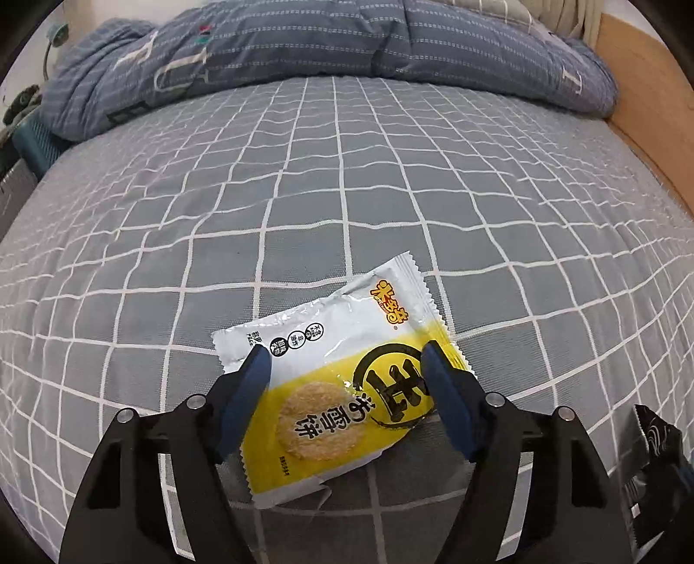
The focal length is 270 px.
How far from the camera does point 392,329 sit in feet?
0.361

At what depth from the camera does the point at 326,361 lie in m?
0.106

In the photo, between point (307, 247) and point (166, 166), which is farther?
point (166, 166)

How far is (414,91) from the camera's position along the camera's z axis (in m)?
0.376

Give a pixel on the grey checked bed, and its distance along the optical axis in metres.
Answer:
[347,195], 0.177 metres

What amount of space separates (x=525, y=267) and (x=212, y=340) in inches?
7.29

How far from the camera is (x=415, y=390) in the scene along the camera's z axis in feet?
0.323

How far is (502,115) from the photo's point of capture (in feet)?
1.113

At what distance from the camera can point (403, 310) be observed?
11.3 centimetres

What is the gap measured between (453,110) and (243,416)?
1.465ft

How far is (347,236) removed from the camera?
0.153 metres

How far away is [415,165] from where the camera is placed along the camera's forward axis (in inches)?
8.16

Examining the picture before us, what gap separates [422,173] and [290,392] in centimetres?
18.7

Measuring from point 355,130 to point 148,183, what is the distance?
234mm

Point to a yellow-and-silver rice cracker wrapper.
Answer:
[342,377]

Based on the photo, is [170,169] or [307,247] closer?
[307,247]

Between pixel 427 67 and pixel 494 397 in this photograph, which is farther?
pixel 427 67

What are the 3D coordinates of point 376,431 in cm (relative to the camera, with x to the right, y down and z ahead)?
(1.2, 5.6, 9.2)

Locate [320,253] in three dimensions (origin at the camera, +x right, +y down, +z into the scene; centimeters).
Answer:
(-1.3, -1.7, 14.7)
